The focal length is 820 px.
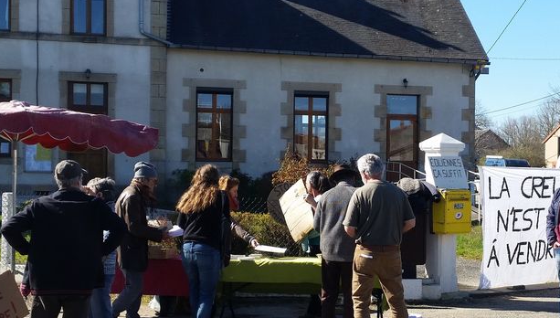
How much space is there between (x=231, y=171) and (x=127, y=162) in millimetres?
2871

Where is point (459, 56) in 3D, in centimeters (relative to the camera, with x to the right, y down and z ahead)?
(541, -309, 2418)

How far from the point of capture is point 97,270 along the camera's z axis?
19.9ft

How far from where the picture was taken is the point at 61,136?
33.8 ft

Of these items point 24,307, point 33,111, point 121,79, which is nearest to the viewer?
point 24,307

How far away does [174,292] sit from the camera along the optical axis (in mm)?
8504

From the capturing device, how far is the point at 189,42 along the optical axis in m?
23.3

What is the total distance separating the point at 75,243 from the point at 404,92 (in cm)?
1918

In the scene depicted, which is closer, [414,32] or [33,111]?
[33,111]

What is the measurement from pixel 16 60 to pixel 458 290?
15989 mm

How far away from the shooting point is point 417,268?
40.8 ft

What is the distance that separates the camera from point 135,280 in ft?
25.7

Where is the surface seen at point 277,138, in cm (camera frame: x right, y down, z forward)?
(-7, -60, 2388)

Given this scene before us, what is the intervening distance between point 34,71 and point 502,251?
15.8 m

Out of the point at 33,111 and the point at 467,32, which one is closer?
the point at 33,111

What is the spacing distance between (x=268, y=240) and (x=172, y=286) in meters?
2.73

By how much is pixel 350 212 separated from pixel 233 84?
16772 millimetres

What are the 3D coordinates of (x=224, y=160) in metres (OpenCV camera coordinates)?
(-1.59, 0.04, 23.82)

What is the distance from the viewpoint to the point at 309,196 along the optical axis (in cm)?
867

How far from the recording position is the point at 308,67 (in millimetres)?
23944

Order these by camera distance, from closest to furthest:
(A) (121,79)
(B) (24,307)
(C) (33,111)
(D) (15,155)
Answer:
1. (B) (24,307)
2. (C) (33,111)
3. (D) (15,155)
4. (A) (121,79)

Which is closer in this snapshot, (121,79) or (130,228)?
(130,228)

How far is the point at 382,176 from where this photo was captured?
24.5 feet
